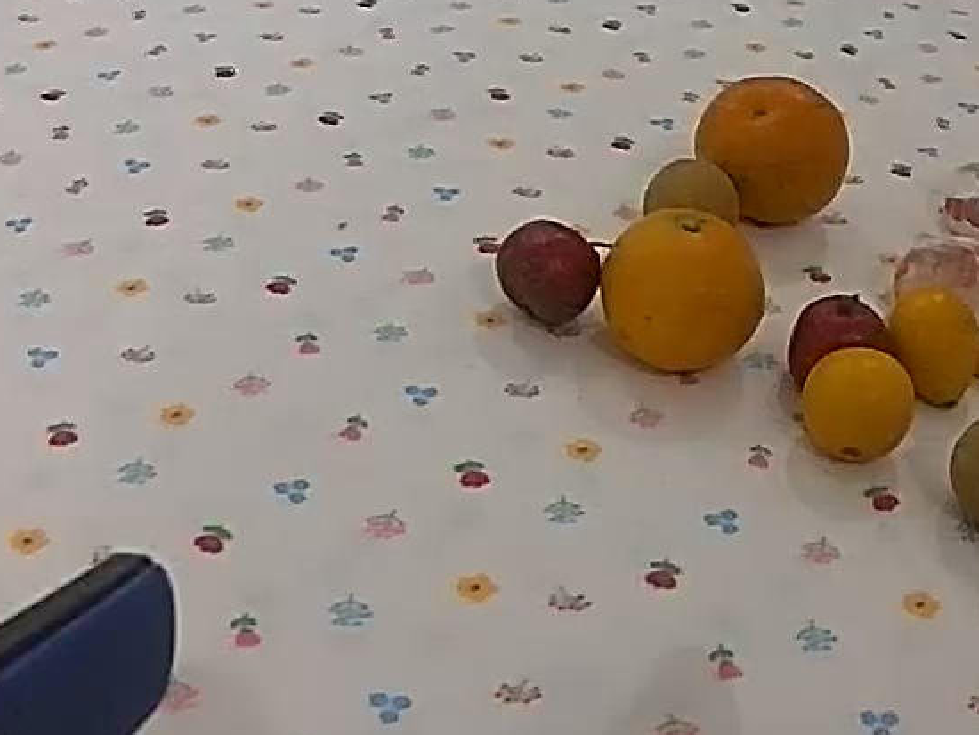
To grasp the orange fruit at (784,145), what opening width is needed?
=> 35 millimetres, roughly.
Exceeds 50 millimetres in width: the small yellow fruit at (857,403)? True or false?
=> False.
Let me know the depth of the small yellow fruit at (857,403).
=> About 283 millimetres from the camera.
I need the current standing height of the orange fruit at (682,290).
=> Its top is 32 millimetres up.
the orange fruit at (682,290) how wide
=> Looks like 37 millimetres.
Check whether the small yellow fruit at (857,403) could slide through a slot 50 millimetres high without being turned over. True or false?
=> True.
